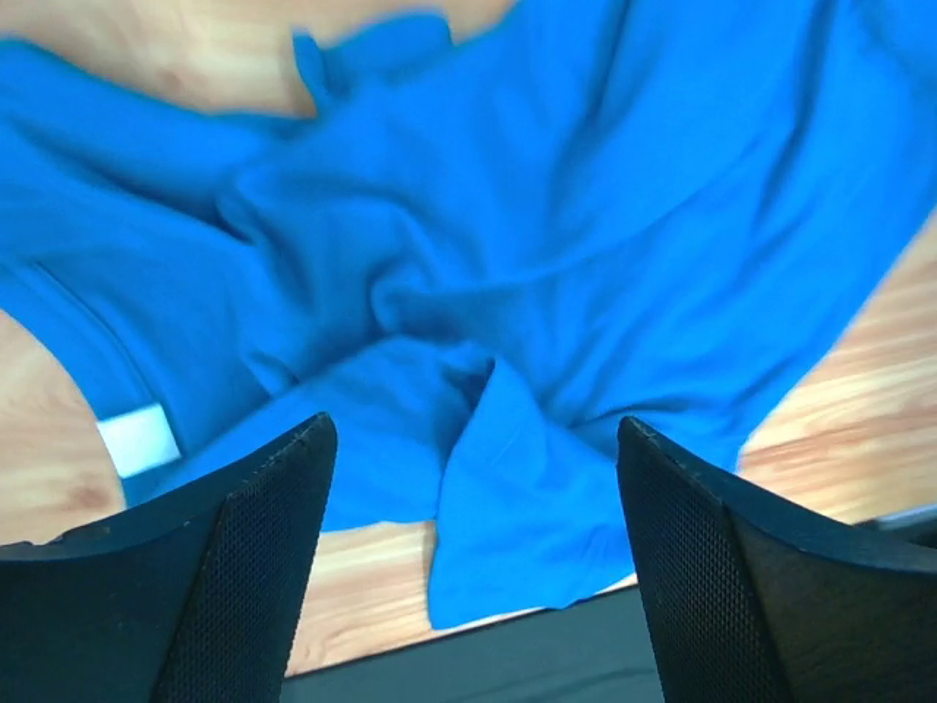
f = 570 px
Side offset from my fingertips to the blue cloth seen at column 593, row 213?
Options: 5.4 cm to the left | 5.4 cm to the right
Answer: 5.4 cm to the right
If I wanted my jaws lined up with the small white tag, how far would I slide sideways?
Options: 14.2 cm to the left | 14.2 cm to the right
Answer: 14.2 cm to the left
